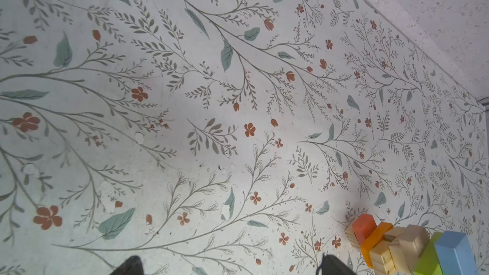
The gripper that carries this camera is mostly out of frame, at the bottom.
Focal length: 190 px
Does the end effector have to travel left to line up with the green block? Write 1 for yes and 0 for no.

0

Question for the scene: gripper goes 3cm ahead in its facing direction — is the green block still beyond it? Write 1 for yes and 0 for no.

1

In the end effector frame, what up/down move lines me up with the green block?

9cm down.

